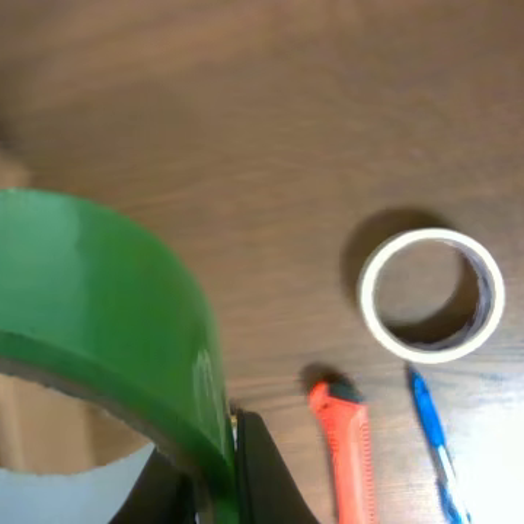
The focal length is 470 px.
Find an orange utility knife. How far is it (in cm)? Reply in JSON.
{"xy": [336, 402], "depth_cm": 34.1}
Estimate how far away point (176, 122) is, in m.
0.362
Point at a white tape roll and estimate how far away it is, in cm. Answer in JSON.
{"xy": [447, 350], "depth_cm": 32.0}
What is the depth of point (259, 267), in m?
0.359
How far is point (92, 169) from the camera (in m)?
0.376
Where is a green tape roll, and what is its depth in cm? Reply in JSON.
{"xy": [16, 284], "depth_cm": 7.1}
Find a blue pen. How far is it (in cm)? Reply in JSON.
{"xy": [453, 502], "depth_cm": 34.5}
